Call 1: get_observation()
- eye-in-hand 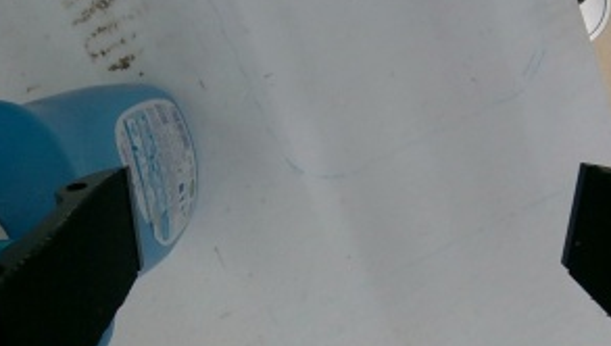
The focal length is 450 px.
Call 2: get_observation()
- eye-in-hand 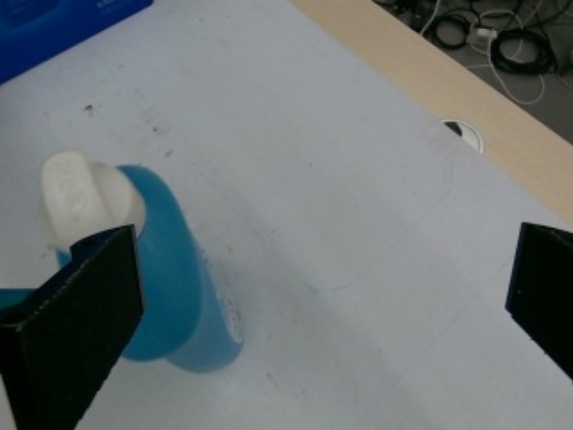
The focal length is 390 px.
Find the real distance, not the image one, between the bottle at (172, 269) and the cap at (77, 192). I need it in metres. 0.042 m
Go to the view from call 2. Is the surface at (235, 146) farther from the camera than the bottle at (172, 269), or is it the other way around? The surface at (235, 146)
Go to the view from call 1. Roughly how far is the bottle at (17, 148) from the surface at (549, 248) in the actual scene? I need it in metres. 0.308 m
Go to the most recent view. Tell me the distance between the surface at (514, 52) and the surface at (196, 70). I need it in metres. 1.418 m
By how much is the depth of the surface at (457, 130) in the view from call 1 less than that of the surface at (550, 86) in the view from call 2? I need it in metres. 1.061 m
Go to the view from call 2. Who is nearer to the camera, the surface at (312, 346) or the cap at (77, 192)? The cap at (77, 192)
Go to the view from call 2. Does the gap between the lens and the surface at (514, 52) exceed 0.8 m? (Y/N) Y
